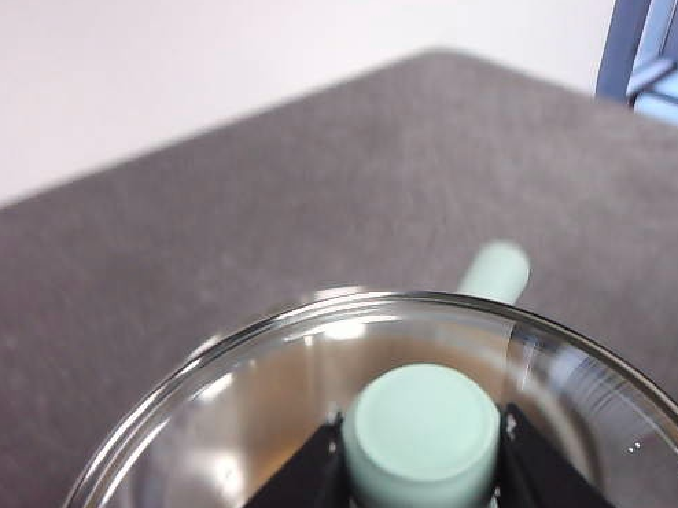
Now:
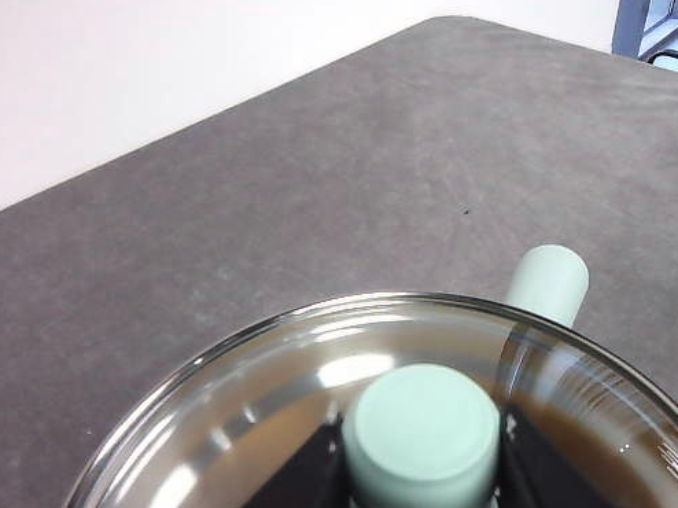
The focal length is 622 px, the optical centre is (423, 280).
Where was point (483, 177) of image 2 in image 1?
[461, 193]
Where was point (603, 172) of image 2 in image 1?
[566, 195]
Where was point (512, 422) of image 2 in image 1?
on the gripper
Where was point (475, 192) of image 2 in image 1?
[453, 205]
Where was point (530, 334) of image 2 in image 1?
moved
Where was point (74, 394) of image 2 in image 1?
[95, 351]
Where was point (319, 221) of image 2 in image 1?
[313, 221]
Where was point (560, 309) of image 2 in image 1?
[502, 289]
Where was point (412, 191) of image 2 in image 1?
[397, 200]
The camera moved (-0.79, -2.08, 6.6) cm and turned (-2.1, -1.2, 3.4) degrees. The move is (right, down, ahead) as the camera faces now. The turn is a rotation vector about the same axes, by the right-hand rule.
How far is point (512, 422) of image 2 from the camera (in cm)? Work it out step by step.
Same point in image 1: it moves with the camera, so can't triangulate
Depth ≈ 11.1 cm
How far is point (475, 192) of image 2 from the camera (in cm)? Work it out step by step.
Same point in image 1: (453, 205)
Lens distortion: small
Corrected for the turn = (453, 205) rotated by (2.1, 1.2, -3.4) degrees = (461, 180)
Shift in x = 461 - 475 = -14 px
Pixels from centre = 461 - 423 = 38 px
Depth = (focal length × move right - pixels from centre × move ahead) / shift = (622 × (-0.79) - 38 × 6.6) / (-14) = (-491.38 - 250.8) / (-14) = -742.18 / (-14) = 53.0 cm
